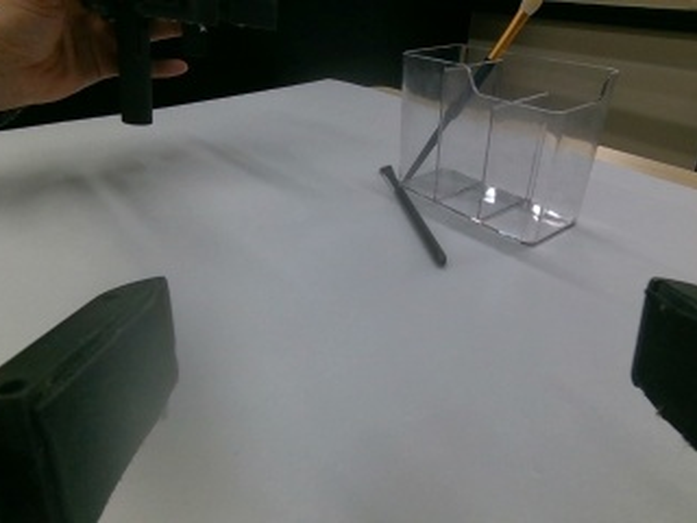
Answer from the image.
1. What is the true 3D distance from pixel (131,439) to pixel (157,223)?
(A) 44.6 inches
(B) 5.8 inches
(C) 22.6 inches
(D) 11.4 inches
D
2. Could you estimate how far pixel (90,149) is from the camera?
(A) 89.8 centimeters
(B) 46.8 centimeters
B
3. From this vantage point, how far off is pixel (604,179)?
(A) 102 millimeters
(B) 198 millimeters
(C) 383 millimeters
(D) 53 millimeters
C
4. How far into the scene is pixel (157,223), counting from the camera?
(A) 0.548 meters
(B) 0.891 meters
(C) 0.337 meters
C
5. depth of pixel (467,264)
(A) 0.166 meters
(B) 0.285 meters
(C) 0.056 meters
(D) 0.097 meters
B
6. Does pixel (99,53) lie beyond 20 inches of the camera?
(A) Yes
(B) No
B
